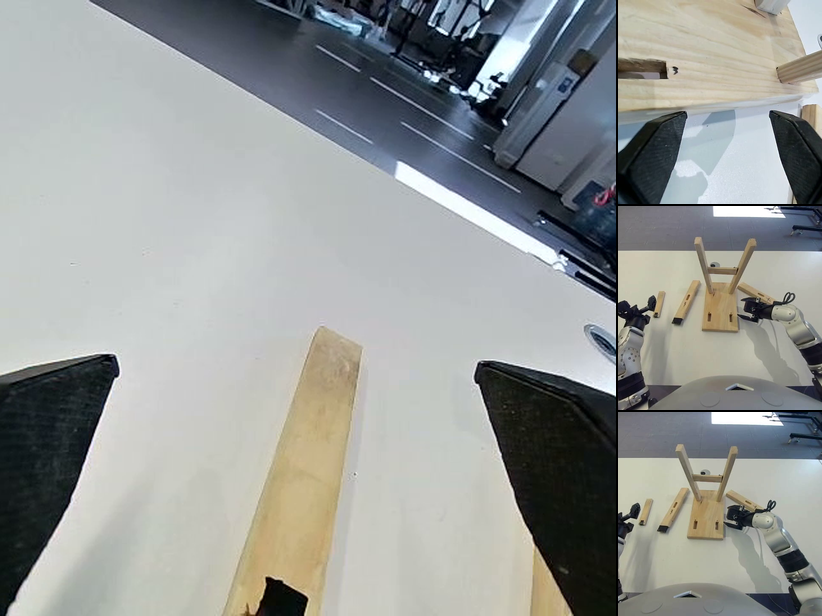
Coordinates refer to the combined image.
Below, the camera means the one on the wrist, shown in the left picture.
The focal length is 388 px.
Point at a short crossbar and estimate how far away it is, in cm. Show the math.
Location: (307, 476)
Endpoints: (269, 470), (339, 491)
Size in pixels = √((339 − 269)² + (491 − 470)²) = 73 px
Real size ≈ 2.7 cm
Depth = focal length × real size / size in pixels = 388 × 2.7 / 73 = 14.4 cm
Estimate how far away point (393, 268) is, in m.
0.299
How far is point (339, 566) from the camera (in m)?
0.135
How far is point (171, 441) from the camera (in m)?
0.140
